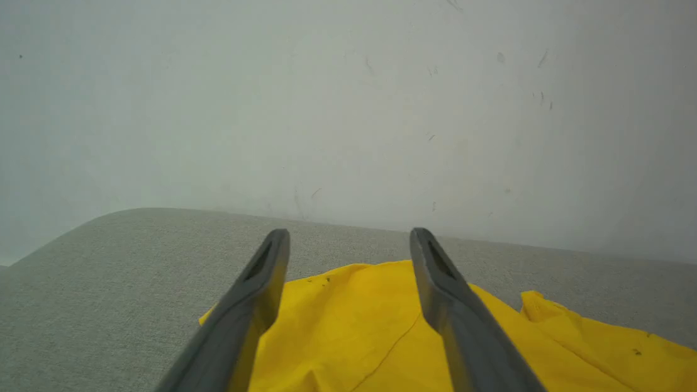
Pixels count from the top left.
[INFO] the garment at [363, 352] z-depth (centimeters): 24.3
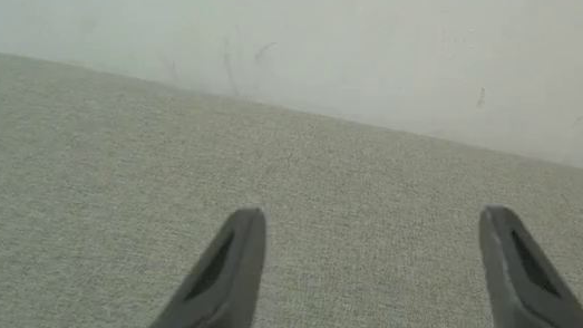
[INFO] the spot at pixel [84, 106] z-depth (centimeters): 40.0
